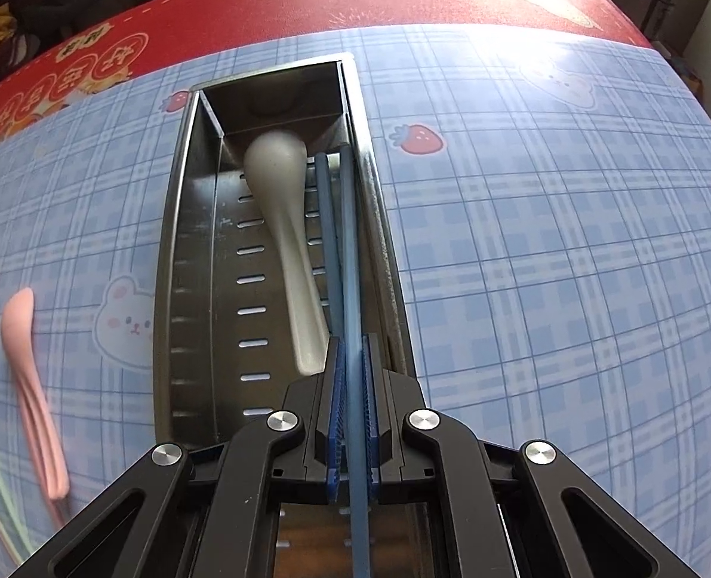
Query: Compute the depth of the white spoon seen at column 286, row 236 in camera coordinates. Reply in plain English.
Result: About 6.7 in from the camera.
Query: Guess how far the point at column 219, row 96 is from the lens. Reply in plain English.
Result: 7.1 in.
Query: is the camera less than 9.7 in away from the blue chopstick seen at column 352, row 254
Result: Yes.
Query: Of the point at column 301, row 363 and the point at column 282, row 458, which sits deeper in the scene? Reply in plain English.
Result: I think the point at column 301, row 363.
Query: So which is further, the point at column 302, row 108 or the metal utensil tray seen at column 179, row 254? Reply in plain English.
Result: The farther one is the point at column 302, row 108.
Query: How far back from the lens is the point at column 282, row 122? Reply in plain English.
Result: Close to 8.0 in.
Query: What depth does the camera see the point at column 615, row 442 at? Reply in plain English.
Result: 5.4 in or so.
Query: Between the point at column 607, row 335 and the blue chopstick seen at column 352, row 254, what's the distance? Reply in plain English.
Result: Roughly 5.3 in in a straight line.
